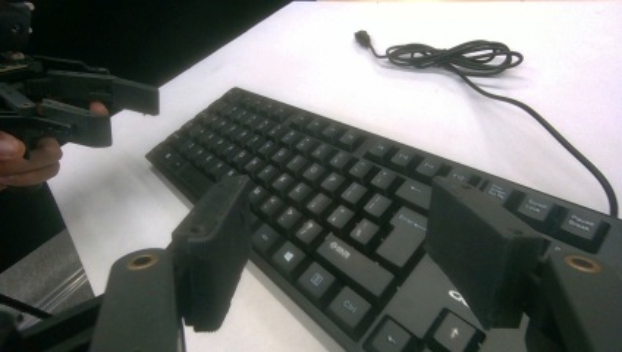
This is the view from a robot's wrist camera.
<question>For this image, is the camera closer to pixel 122,27 or not, when compared with pixel 424,128? Yes or no?</question>
<answer>No</answer>
<question>For this image, is the camera closer to pixel 346,314 or not, when compared with pixel 445,97? Yes or no?</question>
<answer>Yes</answer>
<question>For this image, is the camera closer to pixel 587,261 or not, when compared with pixel 277,22? Yes or no?</question>
<answer>Yes</answer>
